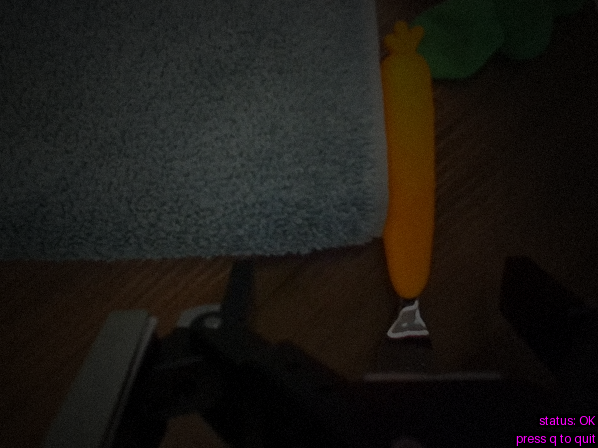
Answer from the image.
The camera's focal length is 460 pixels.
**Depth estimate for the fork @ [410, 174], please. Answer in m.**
It's roughly 0.17m from the lens.

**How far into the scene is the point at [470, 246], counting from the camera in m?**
0.18m from the camera.

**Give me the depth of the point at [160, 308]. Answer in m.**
It's 0.18m away.

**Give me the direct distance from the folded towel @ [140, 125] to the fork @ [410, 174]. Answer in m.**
That's roughly 0.10m.

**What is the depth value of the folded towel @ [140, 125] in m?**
Depth: 0.16m.

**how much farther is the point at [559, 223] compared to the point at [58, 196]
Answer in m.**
0.03m, approximately.

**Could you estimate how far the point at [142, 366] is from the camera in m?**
Close to 0.10m.

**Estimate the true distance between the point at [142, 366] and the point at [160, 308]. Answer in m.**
Straight line: 0.09m.

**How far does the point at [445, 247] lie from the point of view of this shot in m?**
That's 0.18m.

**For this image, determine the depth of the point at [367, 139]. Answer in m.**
Approximately 0.16m.

